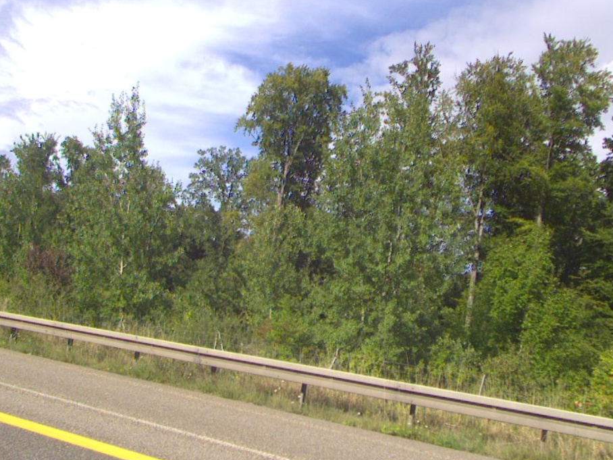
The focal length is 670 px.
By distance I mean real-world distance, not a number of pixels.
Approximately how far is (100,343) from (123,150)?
61.3ft

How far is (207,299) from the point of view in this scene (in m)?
36.2

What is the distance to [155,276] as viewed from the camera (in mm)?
31606

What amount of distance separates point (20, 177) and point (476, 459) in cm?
3383

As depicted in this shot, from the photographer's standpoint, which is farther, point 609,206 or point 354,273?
point 609,206

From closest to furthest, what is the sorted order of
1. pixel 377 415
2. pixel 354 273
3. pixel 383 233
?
pixel 377 415, pixel 383 233, pixel 354 273

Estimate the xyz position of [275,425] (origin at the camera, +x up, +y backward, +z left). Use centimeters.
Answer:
(-259, -893, 44)

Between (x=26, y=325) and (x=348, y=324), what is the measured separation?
11172mm

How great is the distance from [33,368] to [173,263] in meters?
18.4

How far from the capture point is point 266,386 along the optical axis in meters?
11.9

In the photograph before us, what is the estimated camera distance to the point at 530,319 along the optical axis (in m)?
28.5

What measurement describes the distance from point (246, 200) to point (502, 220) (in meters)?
32.5

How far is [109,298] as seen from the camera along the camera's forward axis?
27570mm

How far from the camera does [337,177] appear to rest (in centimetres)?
2541

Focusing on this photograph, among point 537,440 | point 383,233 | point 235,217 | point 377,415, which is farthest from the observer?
point 235,217

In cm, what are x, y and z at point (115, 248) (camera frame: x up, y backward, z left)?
(-77, -2866, 829)

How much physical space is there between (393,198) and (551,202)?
1383 inches

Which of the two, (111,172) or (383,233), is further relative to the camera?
(111,172)

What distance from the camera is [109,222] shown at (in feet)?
90.4

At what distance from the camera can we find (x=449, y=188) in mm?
22691

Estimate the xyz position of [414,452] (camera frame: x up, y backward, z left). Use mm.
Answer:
(-2755, -8435, -1403)

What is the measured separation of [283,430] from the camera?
8.63 metres

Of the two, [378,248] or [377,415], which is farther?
[378,248]
